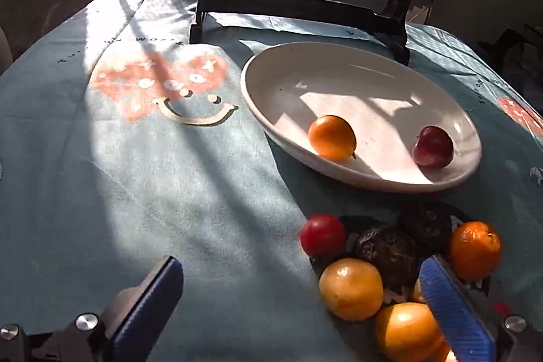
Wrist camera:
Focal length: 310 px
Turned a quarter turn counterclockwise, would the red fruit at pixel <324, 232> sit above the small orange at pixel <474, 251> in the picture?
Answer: no
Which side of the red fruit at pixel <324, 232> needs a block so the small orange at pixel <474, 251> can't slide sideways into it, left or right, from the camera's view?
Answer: right
